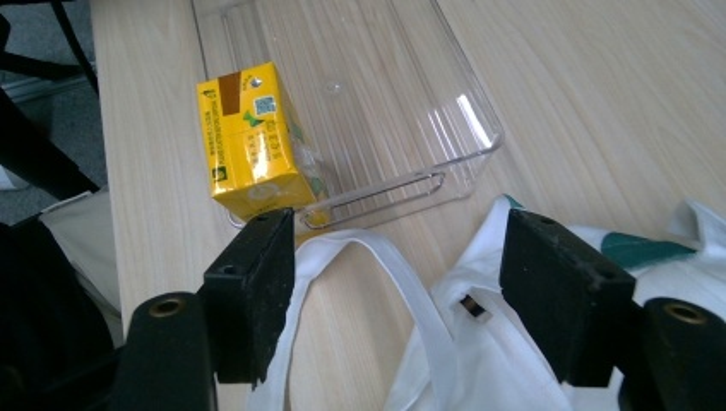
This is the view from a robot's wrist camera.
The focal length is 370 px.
The estimated depth of the surface at 40,26 from the camera is 47.0 inches.
The estimated depth of the carton at pixel 252,154 from the camera is 6.6 inches.
The estimated depth of the counter at pixel 600,110 from the camera is 11.3 inches.
The estimated depth of the surface at 192,156 from the camera is 11.8 inches.
The estimated depth of the surface at 560,184 from the camera is 10.6 inches.
The estimated depth of the surface at 675,281 from the camera is 7.9 inches.
The counter at pixel 600,110 lies at a distance from the carton at pixel 252,154 of about 10.5 inches.
